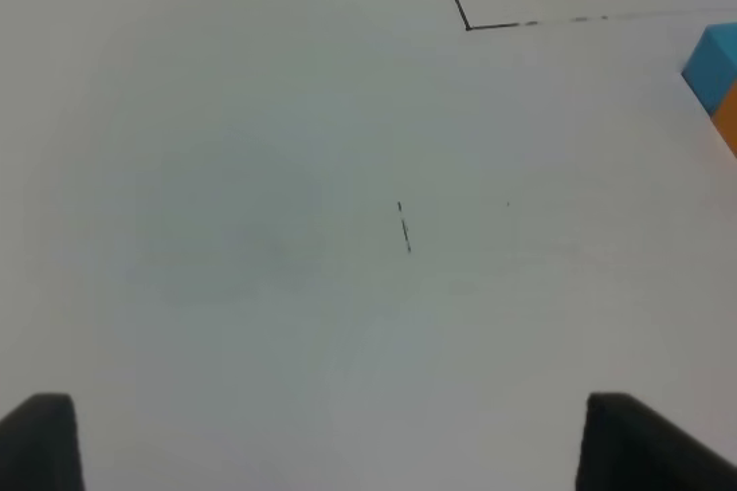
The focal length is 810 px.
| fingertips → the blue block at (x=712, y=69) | 17.6 inches |
